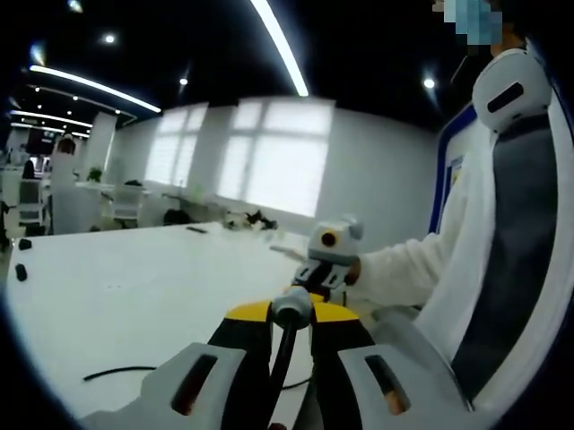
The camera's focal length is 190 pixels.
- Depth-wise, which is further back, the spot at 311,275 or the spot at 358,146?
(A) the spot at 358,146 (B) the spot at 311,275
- (A)
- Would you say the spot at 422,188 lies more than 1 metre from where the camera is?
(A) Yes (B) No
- (A)
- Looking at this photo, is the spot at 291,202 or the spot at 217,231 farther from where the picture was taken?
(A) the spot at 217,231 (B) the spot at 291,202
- (B)
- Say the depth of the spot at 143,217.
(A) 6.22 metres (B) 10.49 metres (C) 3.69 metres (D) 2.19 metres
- (D)
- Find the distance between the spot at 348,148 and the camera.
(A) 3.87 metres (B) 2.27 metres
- (B)
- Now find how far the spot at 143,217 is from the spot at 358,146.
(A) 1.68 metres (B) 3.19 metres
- (B)
